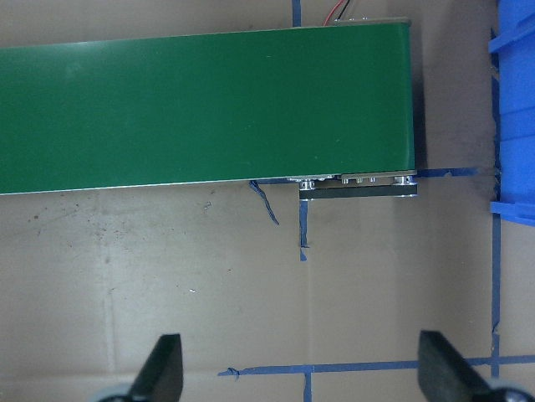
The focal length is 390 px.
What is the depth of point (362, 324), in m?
0.487
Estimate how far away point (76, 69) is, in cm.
39.8
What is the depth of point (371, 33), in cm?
39.4
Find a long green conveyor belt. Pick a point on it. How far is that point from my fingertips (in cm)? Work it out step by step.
Where the fingertips would meet: pixel (297, 341), depth ≈ 16.0 cm
Long green conveyor belt: pixel (302, 100), depth ≈ 40.0 cm
Ahead = object depth - fingertip depth = 40.0 - 16.0 = 24.0 cm
Right of the fingertips ≈ 2.2 cm
Down from the fingertips ≈ -16.0 cm
Straight-line distance = sqrt(ahead^2 + right^2 + down^2) = sqrt(24.0^2 + 2.2^2 + (-16.0)^2) = 28.9 cm
